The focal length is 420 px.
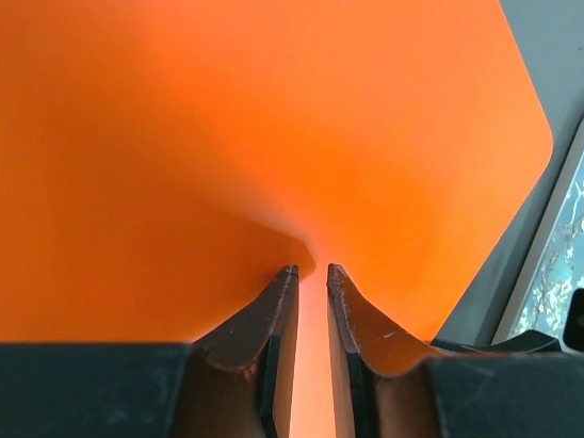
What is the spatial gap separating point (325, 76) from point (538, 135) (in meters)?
0.13

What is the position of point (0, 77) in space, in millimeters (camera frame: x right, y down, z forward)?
(-70, -34, 102)

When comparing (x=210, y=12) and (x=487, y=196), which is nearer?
(x=210, y=12)

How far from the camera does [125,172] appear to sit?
11.9cm

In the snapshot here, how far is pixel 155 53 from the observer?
0.12 m

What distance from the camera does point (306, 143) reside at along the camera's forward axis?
144mm

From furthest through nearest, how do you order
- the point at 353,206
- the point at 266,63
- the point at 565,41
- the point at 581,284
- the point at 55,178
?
the point at 581,284 > the point at 565,41 > the point at 353,206 > the point at 266,63 > the point at 55,178

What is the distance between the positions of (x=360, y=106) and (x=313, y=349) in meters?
0.09

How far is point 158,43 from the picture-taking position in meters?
0.12

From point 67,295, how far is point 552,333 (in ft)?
1.33

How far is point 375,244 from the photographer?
0.17 meters

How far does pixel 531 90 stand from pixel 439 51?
0.06 meters

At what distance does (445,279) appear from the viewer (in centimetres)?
19.3

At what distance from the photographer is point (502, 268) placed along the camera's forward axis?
1.058 ft

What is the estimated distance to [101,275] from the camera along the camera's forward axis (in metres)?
0.12

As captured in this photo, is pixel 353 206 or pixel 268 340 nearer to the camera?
pixel 268 340

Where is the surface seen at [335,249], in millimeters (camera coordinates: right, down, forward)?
(17, 12, 159)

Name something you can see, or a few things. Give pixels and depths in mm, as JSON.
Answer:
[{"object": "orange lid", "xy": [228, 125], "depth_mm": 130}]
